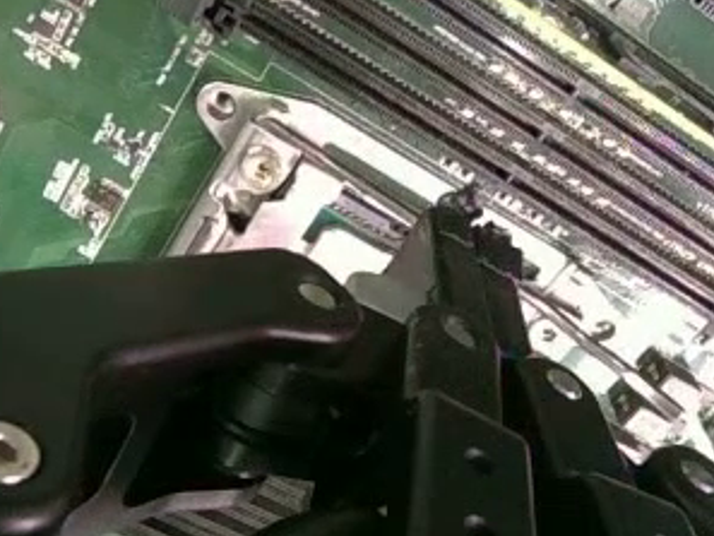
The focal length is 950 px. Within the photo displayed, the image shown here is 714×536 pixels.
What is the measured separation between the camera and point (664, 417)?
0.694 ft

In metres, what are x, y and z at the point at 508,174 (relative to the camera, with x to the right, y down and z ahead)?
(0.030, -0.018, 0.187)

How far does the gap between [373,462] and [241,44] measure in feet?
0.338

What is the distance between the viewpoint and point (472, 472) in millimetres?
90

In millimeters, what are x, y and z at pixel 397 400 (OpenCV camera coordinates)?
(5, 15, 105)

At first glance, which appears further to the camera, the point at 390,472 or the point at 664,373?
the point at 664,373

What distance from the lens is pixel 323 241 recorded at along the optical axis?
0.622 ft

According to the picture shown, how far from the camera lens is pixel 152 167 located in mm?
191

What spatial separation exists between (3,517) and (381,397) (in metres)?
0.052

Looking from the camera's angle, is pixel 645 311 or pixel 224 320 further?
pixel 645 311

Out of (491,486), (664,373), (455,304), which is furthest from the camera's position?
(664,373)

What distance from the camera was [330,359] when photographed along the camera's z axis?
0.356 feet

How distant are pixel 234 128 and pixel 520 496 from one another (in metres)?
0.114

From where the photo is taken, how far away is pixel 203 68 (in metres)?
0.181

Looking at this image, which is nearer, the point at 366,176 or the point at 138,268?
the point at 138,268

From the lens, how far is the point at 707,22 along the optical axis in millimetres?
175

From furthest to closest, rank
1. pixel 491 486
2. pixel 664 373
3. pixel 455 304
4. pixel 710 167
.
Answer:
pixel 664 373
pixel 710 167
pixel 455 304
pixel 491 486

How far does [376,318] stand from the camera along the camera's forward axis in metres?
0.125

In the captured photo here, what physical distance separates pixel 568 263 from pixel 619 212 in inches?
0.57

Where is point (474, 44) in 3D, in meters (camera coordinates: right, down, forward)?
(0.022, -0.041, 0.175)

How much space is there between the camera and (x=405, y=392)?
0.103 m

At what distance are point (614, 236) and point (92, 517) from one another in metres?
0.130

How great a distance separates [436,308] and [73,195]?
3.92 inches
